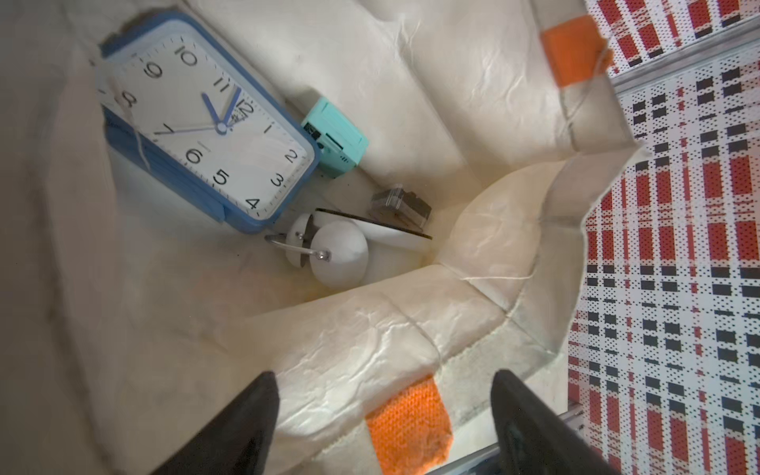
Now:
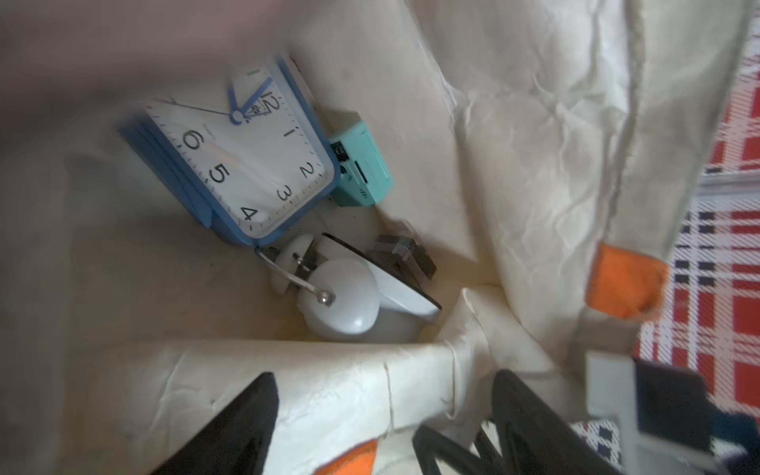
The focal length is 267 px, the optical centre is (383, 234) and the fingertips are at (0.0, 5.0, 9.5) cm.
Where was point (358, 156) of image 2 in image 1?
[328, 128]
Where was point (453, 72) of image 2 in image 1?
[380, 7]
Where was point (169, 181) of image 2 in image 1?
[185, 192]
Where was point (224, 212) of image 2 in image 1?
[233, 206]
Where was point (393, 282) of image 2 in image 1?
[379, 229]
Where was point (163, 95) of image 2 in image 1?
[161, 127]
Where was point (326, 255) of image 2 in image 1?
[319, 225]
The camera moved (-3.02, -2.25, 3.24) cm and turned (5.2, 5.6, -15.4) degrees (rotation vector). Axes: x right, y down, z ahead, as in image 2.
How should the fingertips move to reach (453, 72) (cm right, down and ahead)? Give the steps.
Match in image 1: (380, 7)
Lens distortion: small
Without the rotation = (380, 7) rotated by (-5.2, -5.6, 15.4) degrees = (408, 50)
Parallax in x = 408 - 453 = -45 px
Pixels from centre = 408 - 383 = 25 px
Depth = (focal length × move right - pixels from centre × move ahead) / parallax = (267 × (-3.02) - 25 × 3.24) / (-45) = (-806.34 - 81) / (-45) = -887.34 / (-45) = 19.7 cm
Right of the camera ≈ 5.1 cm
Down from the camera ≈ -11.2 cm
Offset = (right, down, depth) - fingertips = (5.1, -11.2, 19.7) - (0.0, 5.0, 9.5) = (5.1, -16.2, 10.2) cm
Is that point where the fingertips would close? no
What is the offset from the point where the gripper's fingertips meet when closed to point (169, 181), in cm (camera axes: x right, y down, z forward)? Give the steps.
Match in image 1: (185, 192)
Lens distortion: small
Without the rotation = (185, 192) rotated by (-5.2, -5.6, 15.4) degrees = (163, 156)
Parallax in y = 156 - 181 = -25 px
Pixels from centre = 156 - 234 = -78 px
Depth = (focal length × move down - pixels from centre × move ahead) / parallax = (267 × (-2.25) - (-78) × 3.24) / (-25) = (-600.75 - (-252.72)) / (-25) = -348.03 / (-25) = 13.9 cm
Right of the camera ≈ -11.2 cm
Down from the camera ≈ -2.6 cm
Offset = (right, down, depth) - fingertips = (-11.2, -2.6, 13.9) - (0.0, 5.0, 9.5) = (-11.2, -7.6, 4.4) cm
Is that point where the fingertips would close? no
